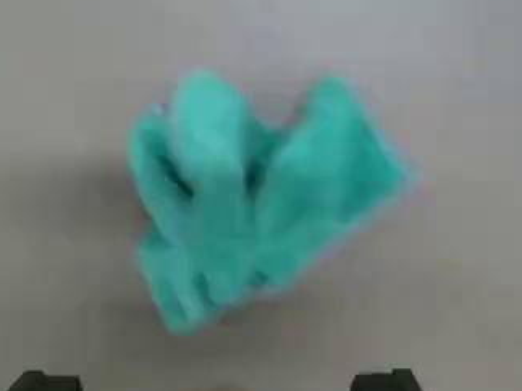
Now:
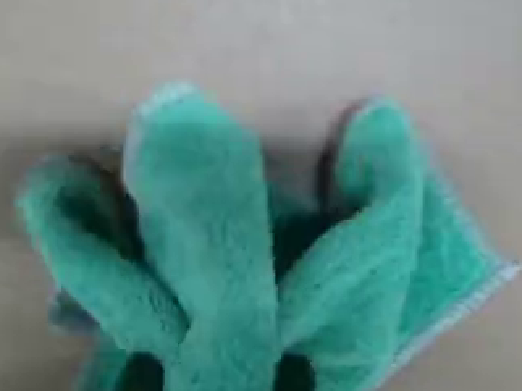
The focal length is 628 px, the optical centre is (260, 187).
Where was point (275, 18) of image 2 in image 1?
[280, 25]
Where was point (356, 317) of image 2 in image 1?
[320, 183]
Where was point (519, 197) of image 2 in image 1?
[425, 127]
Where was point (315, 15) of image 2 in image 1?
[303, 23]
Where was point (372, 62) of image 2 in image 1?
[336, 49]
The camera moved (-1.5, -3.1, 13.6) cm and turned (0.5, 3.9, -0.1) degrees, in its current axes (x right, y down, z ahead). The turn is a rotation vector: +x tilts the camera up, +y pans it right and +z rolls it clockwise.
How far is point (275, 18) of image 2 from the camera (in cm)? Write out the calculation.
Same point in image 1: (280, 25)
Lens distortion: small
With the camera's turn undone = (280, 25) rotated by (-0.5, -3.9, 0.1) degrees = (238, 31)
Shift in x = 238 - 275 = -37 px
Pixels from centre = 238 - 260 = -22 px
Depth = (focal length · move right - pixels from centre · move ahead) / shift = (628 · (-1.5) - (-22) · 13.6) / (-37) = (-942 - (-299.2)) / (-37) = -642.8 / (-37) = 17.4 cm
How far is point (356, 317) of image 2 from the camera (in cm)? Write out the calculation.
Same point in image 1: (320, 183)
Lens distortion: small
With the camera's turn undone = (320, 183) rotated by (-0.5, -3.9, 0.1) degrees = (277, 189)
Shift in y = 189 - 317 = -128 px
Pixels from centre = 189 - 187 = 2 px
Depth = (focal length · move down - pixels from centre · move ahead) / shift = (628 · (-3.1) - 2 · 13.6) / (-128) = (-1946.8 - 27.2) / (-128) = -1974 / (-128) = 15.4 cm
